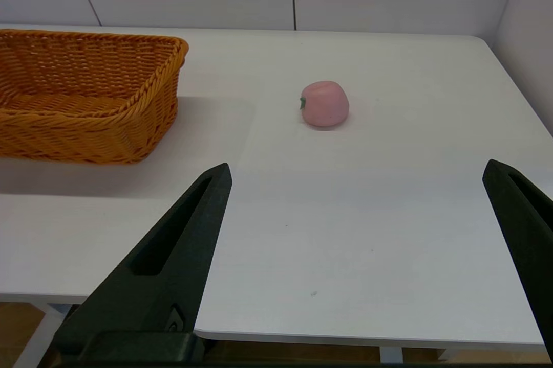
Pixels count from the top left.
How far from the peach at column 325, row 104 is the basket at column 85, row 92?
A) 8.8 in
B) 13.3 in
B) 13.3 in
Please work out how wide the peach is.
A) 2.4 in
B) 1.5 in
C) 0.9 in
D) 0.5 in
A) 2.4 in
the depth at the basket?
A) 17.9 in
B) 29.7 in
A) 17.9 in
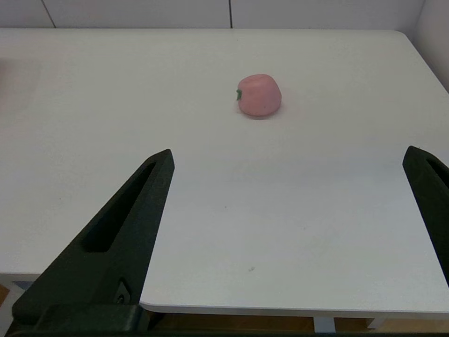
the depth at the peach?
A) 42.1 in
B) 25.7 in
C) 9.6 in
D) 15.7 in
D) 15.7 in
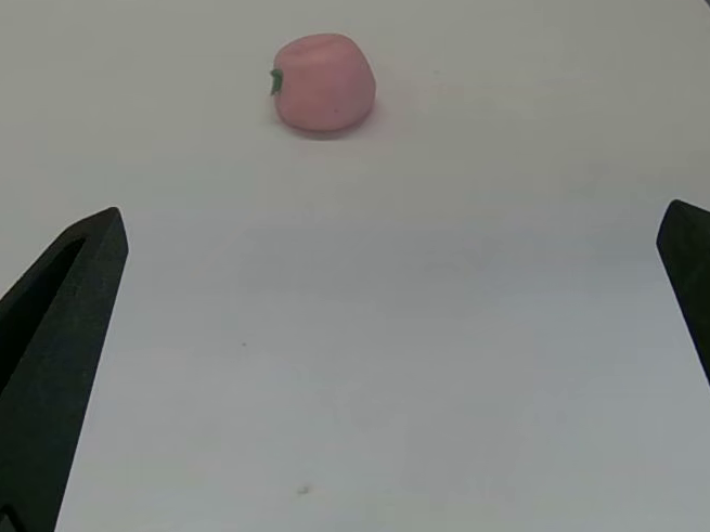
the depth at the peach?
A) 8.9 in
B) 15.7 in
B) 15.7 in
